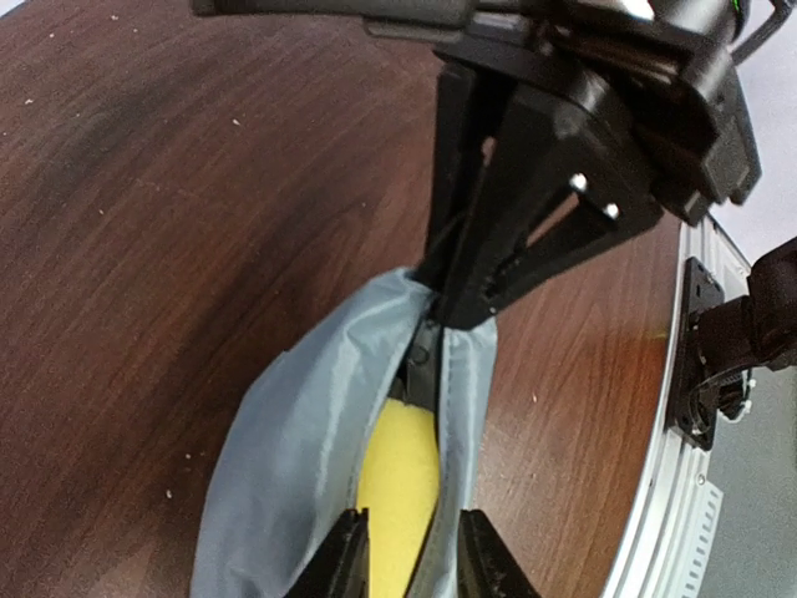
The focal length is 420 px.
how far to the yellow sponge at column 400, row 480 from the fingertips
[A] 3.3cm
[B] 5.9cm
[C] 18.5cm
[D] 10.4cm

A

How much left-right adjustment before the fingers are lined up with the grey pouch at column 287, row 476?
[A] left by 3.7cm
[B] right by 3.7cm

A

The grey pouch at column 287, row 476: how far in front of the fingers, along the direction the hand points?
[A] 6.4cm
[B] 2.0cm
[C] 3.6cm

B

